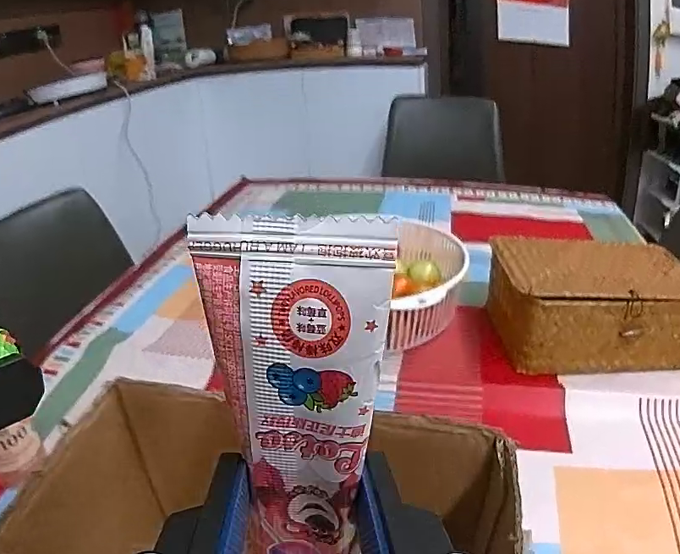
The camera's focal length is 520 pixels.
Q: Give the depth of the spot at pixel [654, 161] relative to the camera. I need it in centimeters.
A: 191.8 centimeters, roughly.
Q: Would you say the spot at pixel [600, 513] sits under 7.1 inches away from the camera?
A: no
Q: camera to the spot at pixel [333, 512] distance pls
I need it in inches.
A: About 4.5 inches.
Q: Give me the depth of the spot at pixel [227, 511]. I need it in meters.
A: I'd estimate 0.093 meters.
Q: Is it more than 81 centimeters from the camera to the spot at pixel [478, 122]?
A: yes
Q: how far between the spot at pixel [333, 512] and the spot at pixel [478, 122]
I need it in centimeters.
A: My estimate is 167.2 centimeters.
